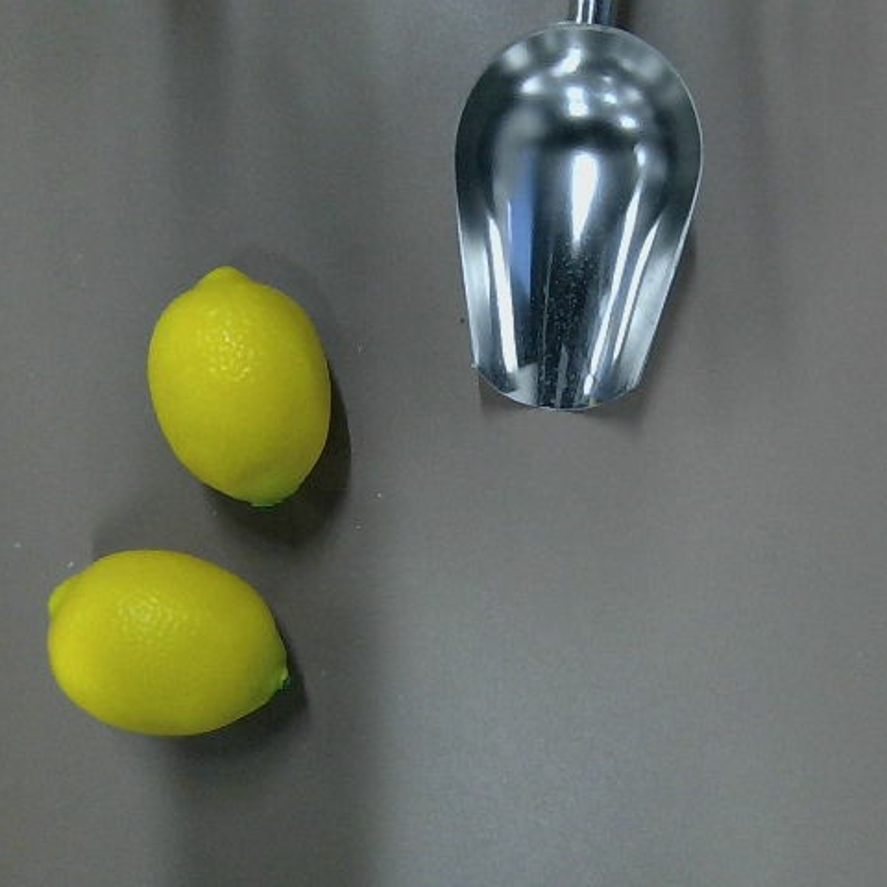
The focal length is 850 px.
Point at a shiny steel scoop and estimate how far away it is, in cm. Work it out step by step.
Location: (581, 137)
Endpoints: (459, 205), (693, 205)
Size in pixels = 693 − 459 = 234 px
Actual size ≈ 9.4 cm
Depth = focal length × actual size / size in pixels = 850 × 9.4 / 234 = 34.1 cm
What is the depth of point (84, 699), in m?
0.319
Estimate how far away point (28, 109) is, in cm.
37.0
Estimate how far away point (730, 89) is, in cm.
37.6
